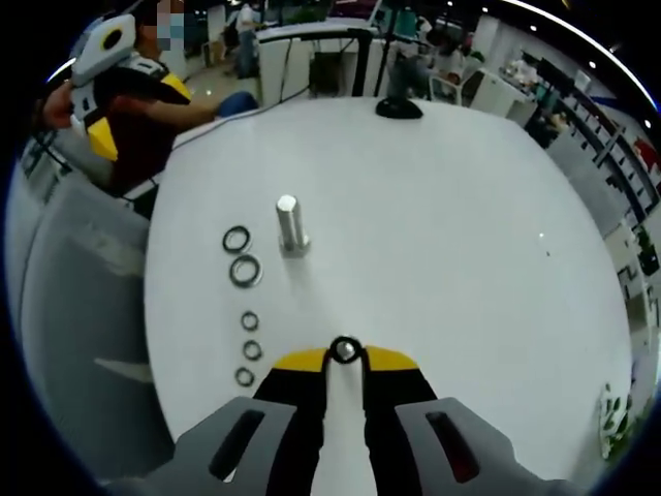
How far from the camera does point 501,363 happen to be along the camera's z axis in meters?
0.172

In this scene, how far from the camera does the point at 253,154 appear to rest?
0.293 meters

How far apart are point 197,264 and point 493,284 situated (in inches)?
13.58

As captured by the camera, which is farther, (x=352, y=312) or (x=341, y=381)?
(x=352, y=312)

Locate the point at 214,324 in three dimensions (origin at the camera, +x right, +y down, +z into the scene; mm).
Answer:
(-118, 69, 178)

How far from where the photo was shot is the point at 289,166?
28.1cm

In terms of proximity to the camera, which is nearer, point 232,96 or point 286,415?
point 286,415

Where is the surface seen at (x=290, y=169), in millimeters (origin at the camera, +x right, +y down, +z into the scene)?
(-63, -112, 278)

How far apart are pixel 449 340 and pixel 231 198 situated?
0.979ft

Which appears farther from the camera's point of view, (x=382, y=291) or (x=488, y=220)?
(x=488, y=220)

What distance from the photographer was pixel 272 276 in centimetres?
20.7

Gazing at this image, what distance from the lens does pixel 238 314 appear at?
186 mm

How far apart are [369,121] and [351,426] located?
1.491ft

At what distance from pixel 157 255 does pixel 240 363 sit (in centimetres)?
17.2

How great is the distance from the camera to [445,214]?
0.261 m

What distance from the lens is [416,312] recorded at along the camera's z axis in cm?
19.8

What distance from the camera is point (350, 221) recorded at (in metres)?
0.243
